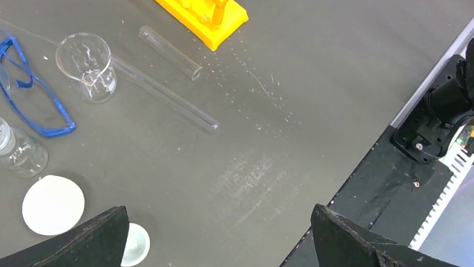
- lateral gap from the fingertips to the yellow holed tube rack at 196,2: Left by 3.1 centimeters.
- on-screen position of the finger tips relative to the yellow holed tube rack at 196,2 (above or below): Below.
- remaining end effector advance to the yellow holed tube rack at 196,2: 36.8 centimeters.
